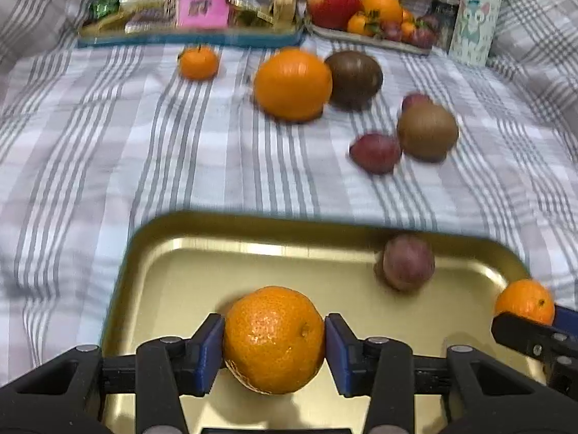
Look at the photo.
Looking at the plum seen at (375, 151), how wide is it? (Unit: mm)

About 39 mm

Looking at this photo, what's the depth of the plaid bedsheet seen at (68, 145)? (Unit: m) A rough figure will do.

About 0.31 m

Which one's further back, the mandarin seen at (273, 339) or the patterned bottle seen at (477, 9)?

The patterned bottle

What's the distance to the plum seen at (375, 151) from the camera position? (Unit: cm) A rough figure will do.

About 31 cm

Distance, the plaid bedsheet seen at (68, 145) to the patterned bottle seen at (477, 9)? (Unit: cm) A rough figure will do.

About 57 cm

